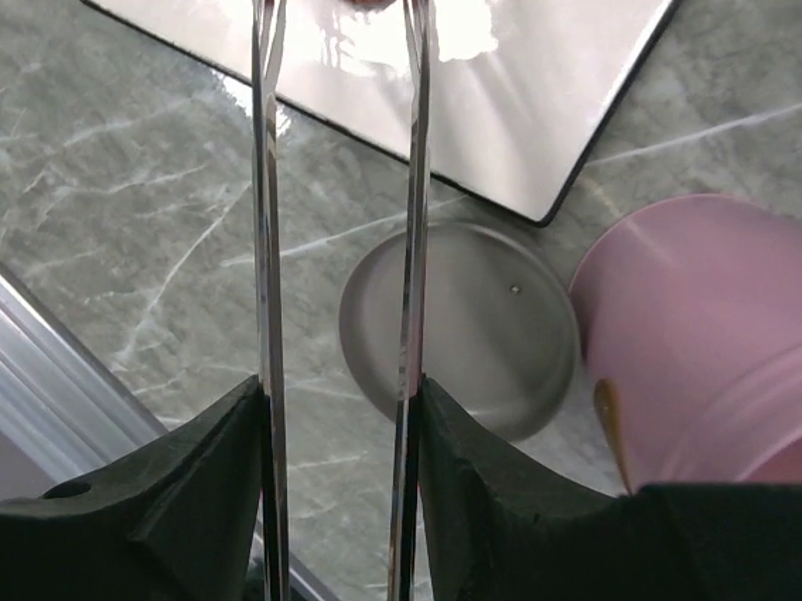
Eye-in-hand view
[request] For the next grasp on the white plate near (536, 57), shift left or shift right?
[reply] right
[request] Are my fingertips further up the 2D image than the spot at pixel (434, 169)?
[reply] no
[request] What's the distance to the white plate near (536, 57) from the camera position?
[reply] 216 mm
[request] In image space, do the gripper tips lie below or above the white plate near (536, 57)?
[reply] below
